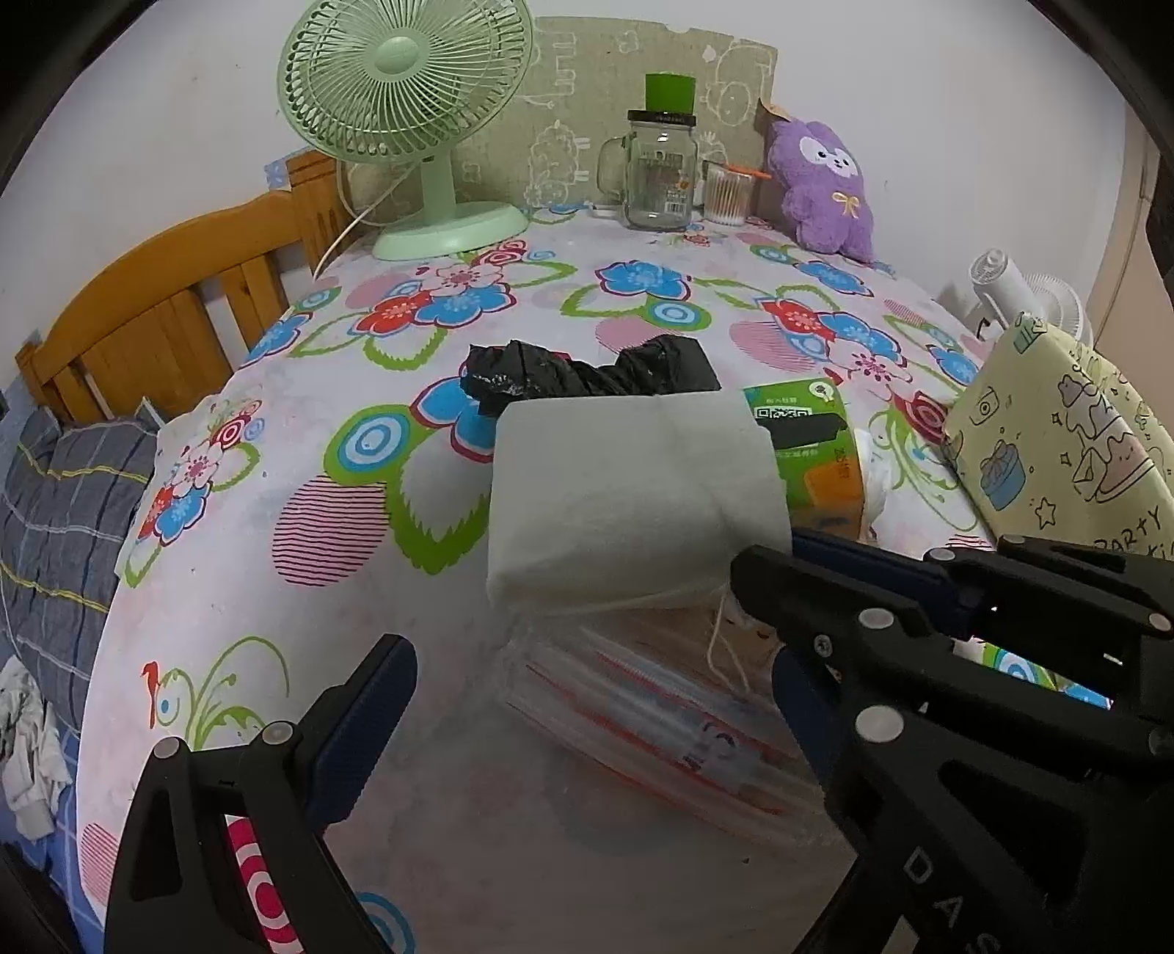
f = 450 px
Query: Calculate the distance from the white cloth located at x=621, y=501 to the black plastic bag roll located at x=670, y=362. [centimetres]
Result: 8.5 centimetres
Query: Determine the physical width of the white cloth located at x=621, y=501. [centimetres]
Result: 8.1 centimetres
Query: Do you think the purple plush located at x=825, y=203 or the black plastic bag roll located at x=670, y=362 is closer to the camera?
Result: the black plastic bag roll
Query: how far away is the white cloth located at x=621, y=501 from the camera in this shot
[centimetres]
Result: 11.5 centimetres
